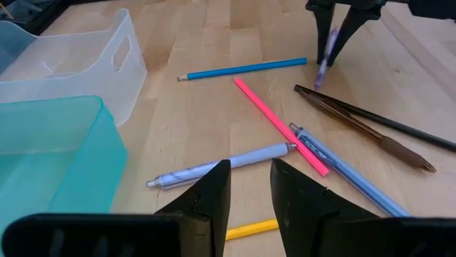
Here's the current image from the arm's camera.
- claw alignment to the lavender pen near (333, 35) (cm): 11 to the right, then 7 up
- the lavender pen near (333, 35) axial distance ahead of gripper (cm): 20
- jaw tips to the dark stick near (428, 138) forward along the gripper's pointing direction (cm): 10
- gripper lateral delta to the pink-red stick near (320, 168) (cm): 7 to the right
